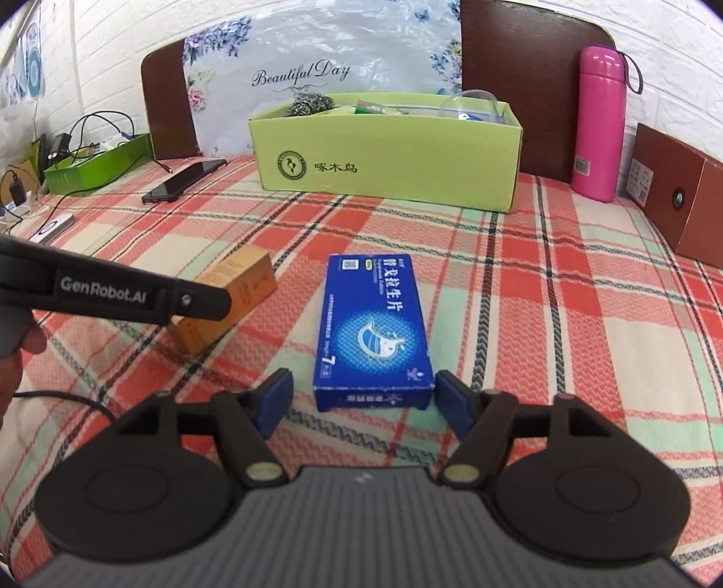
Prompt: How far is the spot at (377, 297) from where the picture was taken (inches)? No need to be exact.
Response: 7

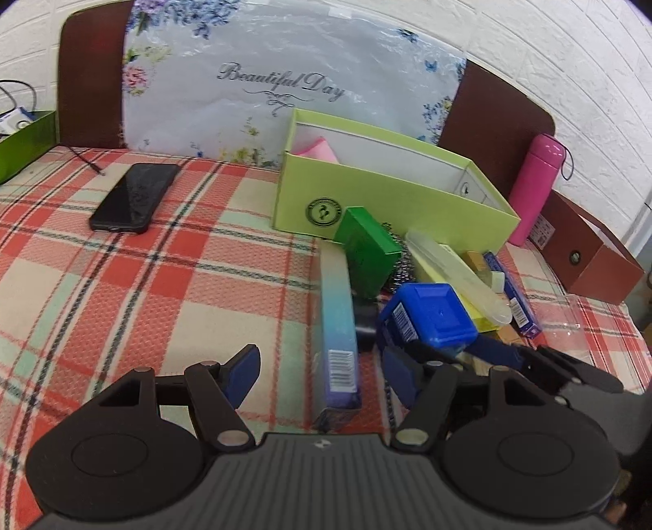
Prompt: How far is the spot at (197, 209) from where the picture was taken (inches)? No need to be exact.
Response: 12

